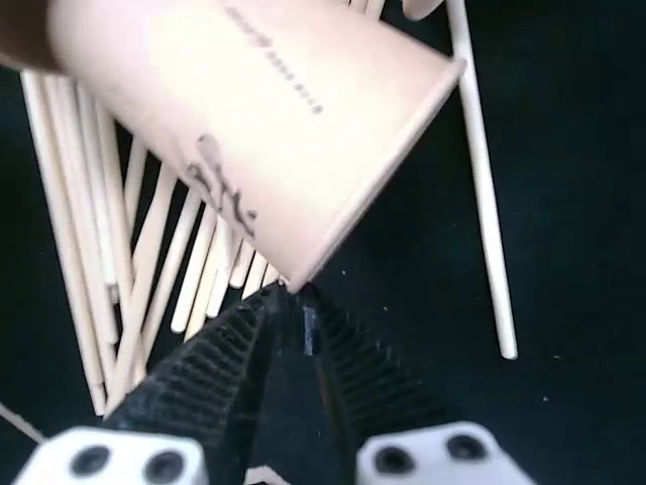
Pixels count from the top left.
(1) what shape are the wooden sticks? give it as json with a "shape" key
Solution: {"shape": "long thin rods"}
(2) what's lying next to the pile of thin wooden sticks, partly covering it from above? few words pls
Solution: a pale paper cup
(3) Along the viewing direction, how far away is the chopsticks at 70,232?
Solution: 17.4 cm
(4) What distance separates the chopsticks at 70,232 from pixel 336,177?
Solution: 12.5 cm
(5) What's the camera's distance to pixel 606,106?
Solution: 16.8 cm
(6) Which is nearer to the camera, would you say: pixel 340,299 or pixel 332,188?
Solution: pixel 332,188
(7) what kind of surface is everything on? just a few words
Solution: a plain black surface
